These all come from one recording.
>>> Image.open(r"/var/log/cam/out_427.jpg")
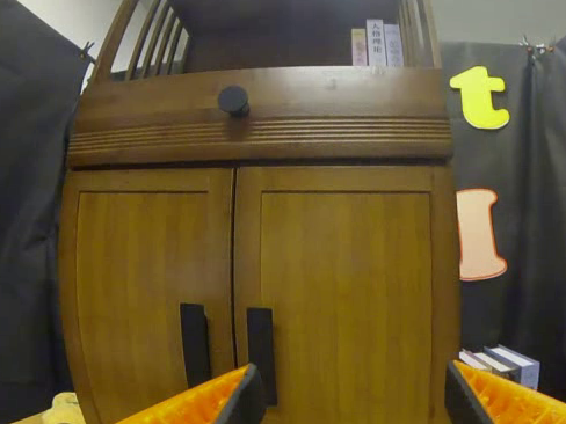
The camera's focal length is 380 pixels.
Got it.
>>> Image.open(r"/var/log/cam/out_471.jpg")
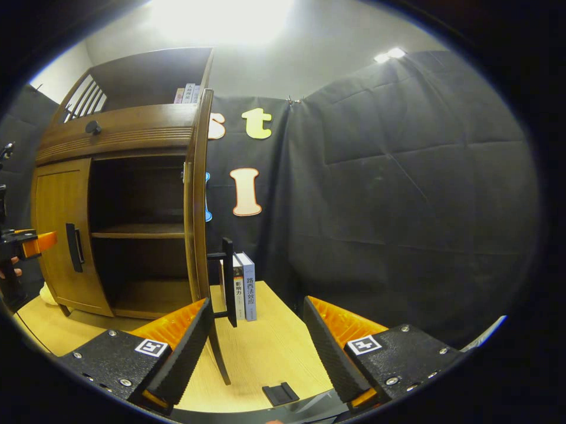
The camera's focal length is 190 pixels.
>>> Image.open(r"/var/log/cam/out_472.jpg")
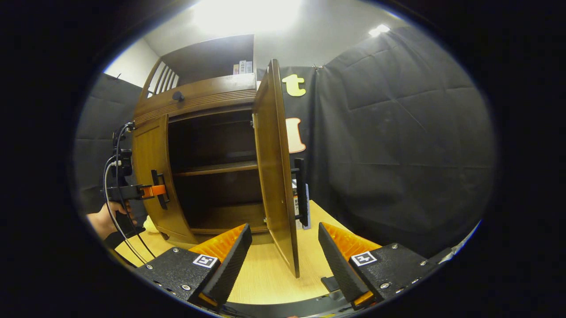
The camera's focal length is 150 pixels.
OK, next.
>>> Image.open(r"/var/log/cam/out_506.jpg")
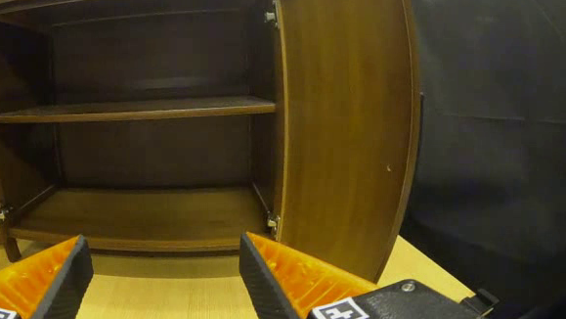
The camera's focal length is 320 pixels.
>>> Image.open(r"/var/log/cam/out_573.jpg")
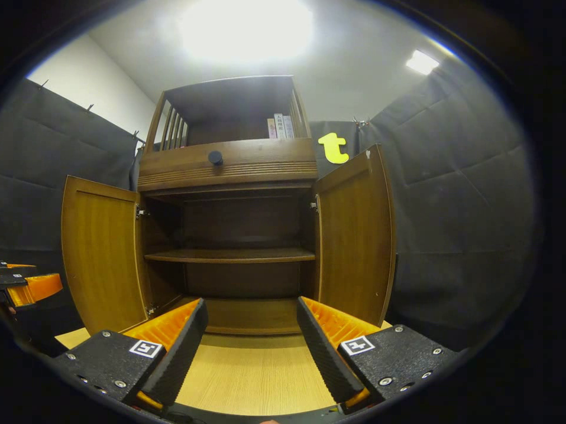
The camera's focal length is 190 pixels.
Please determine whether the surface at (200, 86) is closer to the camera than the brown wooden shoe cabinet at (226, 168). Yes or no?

no

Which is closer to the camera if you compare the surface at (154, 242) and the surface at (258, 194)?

the surface at (154, 242)

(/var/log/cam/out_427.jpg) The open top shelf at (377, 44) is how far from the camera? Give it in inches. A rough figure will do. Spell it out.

twenty-seven inches

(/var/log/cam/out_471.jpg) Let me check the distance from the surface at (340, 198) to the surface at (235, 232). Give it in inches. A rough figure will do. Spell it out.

twenty-five inches

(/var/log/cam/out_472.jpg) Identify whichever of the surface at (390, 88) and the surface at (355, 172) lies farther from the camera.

the surface at (355, 172)

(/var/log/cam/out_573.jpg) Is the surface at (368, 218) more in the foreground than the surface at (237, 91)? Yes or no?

yes

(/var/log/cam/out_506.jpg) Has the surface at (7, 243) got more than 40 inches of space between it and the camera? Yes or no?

no

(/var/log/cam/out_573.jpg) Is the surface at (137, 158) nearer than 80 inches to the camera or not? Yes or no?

yes

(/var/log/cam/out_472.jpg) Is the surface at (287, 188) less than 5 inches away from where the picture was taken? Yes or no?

no

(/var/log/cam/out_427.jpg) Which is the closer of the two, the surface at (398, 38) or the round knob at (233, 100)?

the round knob at (233, 100)

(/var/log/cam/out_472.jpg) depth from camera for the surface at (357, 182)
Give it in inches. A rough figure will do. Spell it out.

thirty inches

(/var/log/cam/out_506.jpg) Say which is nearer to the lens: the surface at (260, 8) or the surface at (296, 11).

the surface at (296, 11)

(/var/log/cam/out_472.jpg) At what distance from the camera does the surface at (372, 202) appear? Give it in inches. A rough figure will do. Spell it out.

twenty-five inches

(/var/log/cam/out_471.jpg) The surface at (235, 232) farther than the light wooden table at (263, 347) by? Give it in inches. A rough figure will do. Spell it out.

twenty-six inches

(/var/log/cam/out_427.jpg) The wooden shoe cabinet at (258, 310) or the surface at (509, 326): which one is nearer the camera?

the wooden shoe cabinet at (258, 310)

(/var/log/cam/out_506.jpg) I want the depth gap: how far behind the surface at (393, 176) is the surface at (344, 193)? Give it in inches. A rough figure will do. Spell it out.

three inches

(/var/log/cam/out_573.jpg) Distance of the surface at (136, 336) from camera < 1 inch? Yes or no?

no

